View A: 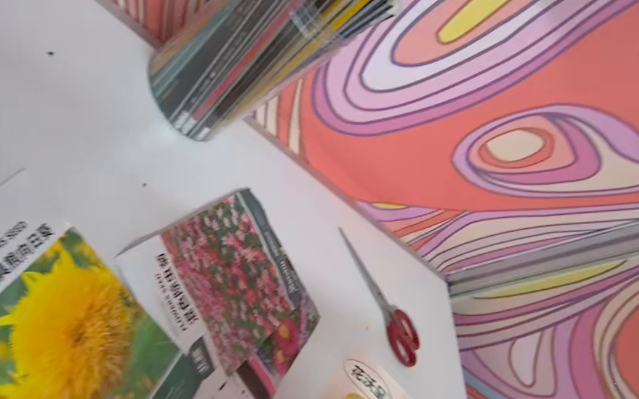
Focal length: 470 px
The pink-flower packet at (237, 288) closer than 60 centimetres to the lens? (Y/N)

Y.

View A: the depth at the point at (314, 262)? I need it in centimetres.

Approximately 49.6 centimetres.

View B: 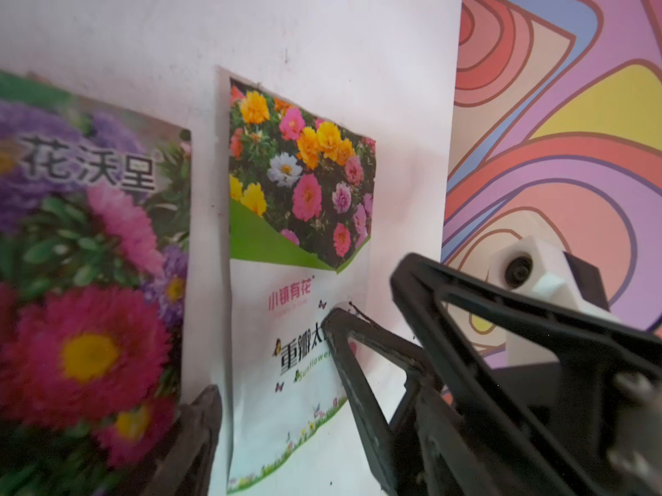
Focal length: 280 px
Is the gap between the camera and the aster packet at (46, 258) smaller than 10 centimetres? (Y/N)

Y.

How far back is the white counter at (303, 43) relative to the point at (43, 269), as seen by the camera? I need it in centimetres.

Approximately 5.6 centimetres.

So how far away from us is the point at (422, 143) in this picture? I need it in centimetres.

Approximately 23.6 centimetres.

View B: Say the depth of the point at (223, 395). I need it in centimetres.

Approximately 10.4 centimetres.

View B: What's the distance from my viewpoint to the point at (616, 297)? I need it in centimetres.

Approximately 29.1 centimetres.

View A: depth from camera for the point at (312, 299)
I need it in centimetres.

Approximately 47.0 centimetres.

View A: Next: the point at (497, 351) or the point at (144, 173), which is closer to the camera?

The point at (144, 173).

